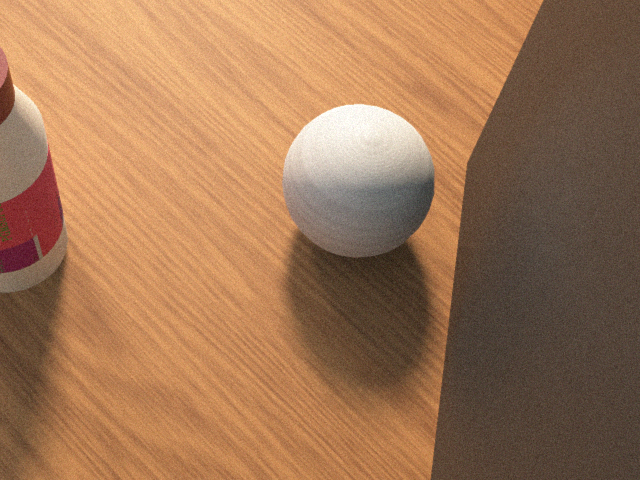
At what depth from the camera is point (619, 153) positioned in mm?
191

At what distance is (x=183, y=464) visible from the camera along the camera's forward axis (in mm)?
304

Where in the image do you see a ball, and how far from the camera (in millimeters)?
(358, 180), 309 millimeters

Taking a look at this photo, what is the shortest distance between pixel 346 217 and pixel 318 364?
0.056m

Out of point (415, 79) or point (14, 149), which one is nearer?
point (14, 149)

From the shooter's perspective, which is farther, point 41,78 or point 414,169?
point 41,78

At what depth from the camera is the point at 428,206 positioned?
32.9 centimetres

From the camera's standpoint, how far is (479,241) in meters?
0.320

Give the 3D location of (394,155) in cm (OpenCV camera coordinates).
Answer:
(2.6, -2.9, 31.2)

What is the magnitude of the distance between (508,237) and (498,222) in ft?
0.065

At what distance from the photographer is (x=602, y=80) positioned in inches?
8.47

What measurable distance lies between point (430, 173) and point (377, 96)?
3.26 inches

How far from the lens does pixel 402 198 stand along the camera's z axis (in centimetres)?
31.4

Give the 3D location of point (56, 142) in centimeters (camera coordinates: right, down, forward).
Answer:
(-10.6, -3.9, 36.2)

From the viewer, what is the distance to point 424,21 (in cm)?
42.2

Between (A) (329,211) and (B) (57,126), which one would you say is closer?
(A) (329,211)

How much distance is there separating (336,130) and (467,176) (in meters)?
0.082

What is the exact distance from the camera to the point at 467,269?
330 millimetres
